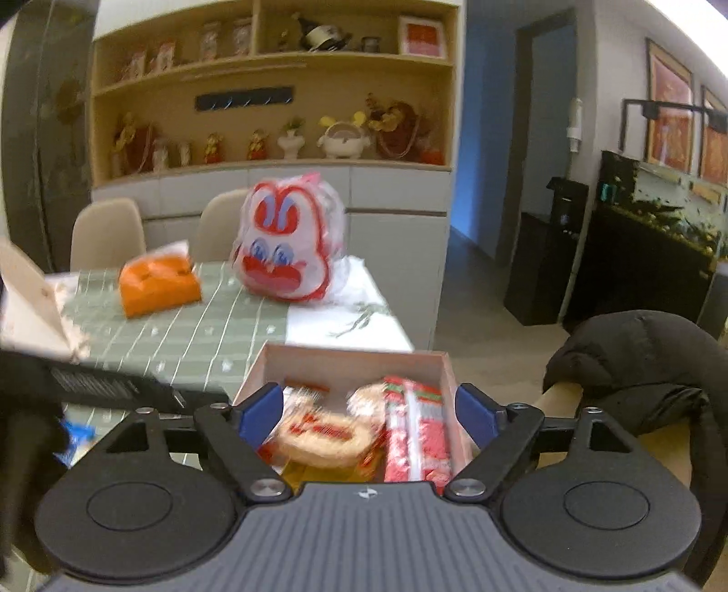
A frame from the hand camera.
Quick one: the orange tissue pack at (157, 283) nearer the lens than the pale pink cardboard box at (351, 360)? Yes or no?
No
